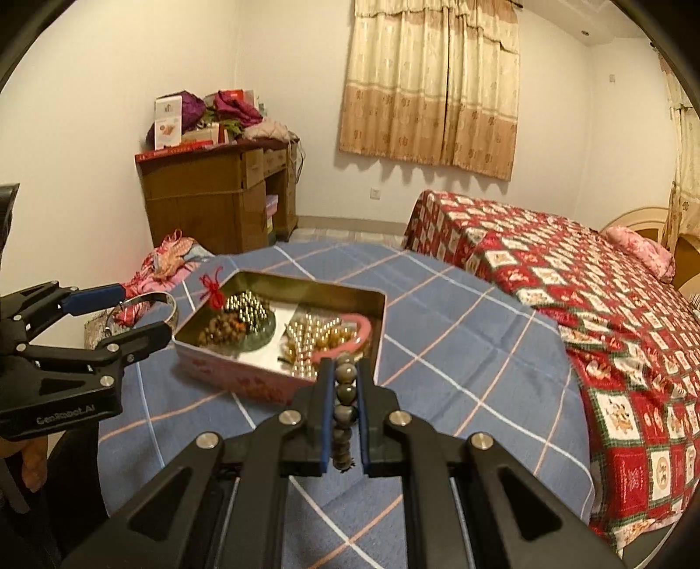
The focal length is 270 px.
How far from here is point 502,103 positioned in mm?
1477

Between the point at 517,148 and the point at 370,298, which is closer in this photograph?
the point at 370,298

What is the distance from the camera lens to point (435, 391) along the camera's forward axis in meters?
0.250

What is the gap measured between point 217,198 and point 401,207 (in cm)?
161.1

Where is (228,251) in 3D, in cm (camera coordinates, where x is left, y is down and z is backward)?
(54.4, -22.9, -119.8)

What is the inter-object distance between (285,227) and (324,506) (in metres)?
2.024

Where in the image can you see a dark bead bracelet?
(343, 393)

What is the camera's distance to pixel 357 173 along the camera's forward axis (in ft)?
6.753

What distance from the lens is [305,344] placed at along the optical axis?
0.835 feet

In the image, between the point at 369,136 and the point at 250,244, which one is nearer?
the point at 250,244

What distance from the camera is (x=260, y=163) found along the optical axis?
117.3 centimetres

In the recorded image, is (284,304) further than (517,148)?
No

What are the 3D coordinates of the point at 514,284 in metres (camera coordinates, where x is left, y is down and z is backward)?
(-0.359, -0.030, -0.476)

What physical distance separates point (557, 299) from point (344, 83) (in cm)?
211.0

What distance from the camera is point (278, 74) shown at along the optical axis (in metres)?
1.556

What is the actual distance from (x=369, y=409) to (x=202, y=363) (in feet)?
0.646

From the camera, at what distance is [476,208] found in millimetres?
1011

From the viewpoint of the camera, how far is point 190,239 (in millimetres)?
1116
